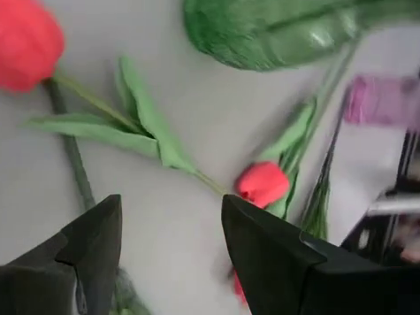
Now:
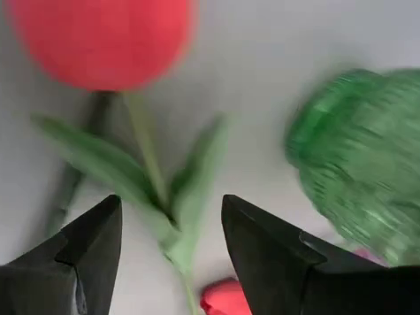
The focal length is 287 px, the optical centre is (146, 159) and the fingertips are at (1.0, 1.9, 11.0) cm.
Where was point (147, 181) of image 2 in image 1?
[116, 122]
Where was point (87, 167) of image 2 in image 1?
[71, 133]
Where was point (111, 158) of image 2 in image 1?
[84, 118]
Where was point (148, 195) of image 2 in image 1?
[122, 130]
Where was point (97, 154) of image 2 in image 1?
[72, 121]
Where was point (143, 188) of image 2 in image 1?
[116, 128]
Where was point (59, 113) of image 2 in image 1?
[35, 110]
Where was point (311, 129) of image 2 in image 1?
[194, 14]
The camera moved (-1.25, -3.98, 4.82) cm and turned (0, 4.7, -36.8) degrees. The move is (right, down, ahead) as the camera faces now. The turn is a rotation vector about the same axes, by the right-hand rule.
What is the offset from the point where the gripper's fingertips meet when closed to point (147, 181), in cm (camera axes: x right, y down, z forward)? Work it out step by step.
Same point in image 1: (116, 122)
Lens distortion: small
With the camera's turn undone = (116, 122) rotated by (0, -4.7, 36.8) degrees = (122, 104)
Parallax in y = 104 - 181 = -77 px
Pixels from centre = 104 - 159 = -55 px
Depth = (focal length * move down - pixels from centre * move ahead) / parallax = (287 * (-3.98) - (-55) * 4.82) / (-77) = (-1142.26 - (-265.1)) / (-77) = -877.16 / (-77) = 11.4 cm
Right of the camera = (x - centre x) * depth / focal length = (147 - 146) * 11.4 / 287 = 0.0 cm
Down from the camera = (y - centre y) * depth / focal length = (181 - 159) * 11.4 / 287 = 0.9 cm
From the fingertips = (right, down, depth) - fingertips = (0.0, 0.9, 11.4) - (1.0, 1.9, 11.0) = (-1.0, -1.0, 0.4) cm
Is that point where the fingertips would close? maybe
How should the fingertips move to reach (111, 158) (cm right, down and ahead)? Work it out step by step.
Same point in image 1: (84, 118)
Lens distortion: small
With the camera's turn undone = (84, 118) rotated by (0, -4.7, 36.8) degrees = (98, 81)
Parallax in y = 81 - 158 = -77 px
Pixels from centre = 81 - 159 = -78 px
Depth = (focal length * move down - pixels from centre * move ahead) / parallax = (287 * (-3.98) - (-78) * 4.82) / (-77) = (-1142.26 - (-375.96)) / (-77) = -766.3 / (-77) = 10.0 cm
Right of the camera = (x - centre x) * depth / focal length = (111 - 146) * 10.0 / 287 = -1.2 cm
Down from the camera = (y - centre y) * depth / focal length = (158 - 159) * 10.0 / 287 = 0.0 cm
From the fingertips = (right, down, depth) - fingertips = (-1.2, 0.0, 10.0) - (1.0, 1.9, 11.0) = (-2.2, -1.9, -1.0) cm
Is that point where the fingertips would close? no
